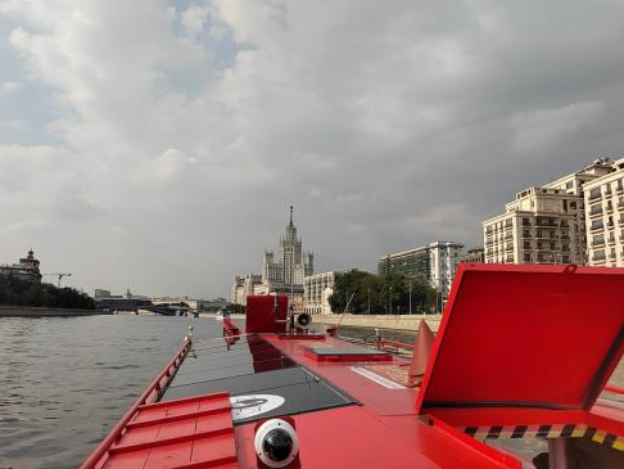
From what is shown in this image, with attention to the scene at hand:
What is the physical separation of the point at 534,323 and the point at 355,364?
5031 millimetres

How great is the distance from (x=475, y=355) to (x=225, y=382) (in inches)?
200

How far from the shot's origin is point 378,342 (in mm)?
15186

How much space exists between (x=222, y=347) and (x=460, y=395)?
36.3ft

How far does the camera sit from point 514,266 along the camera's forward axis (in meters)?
4.71

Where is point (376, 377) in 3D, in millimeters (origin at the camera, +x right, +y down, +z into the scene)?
(1067, 2365, 8056)

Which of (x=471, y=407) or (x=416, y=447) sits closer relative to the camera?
(x=416, y=447)

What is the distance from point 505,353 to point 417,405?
1155 mm

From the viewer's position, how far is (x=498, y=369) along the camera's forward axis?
5474mm

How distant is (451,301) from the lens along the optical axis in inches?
191

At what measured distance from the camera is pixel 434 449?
4.51 m

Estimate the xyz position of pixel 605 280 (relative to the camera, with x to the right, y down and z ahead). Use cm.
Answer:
(293, 47, 495)

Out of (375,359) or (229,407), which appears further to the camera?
(375,359)

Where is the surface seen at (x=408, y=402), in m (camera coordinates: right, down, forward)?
(1.27, 2.21, 6.39)

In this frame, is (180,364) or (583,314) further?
(180,364)

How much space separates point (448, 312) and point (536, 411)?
1.97 metres

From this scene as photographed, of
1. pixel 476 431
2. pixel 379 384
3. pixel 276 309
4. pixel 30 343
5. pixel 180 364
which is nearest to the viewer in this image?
pixel 476 431

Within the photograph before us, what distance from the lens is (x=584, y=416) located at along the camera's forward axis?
5.74 m

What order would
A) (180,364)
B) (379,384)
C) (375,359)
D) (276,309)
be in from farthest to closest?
(276,309) > (180,364) > (375,359) > (379,384)

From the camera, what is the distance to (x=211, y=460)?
392cm

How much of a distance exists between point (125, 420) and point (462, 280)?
4.10 metres

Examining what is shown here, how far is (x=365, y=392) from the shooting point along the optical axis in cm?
685

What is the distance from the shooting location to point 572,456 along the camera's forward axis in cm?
632
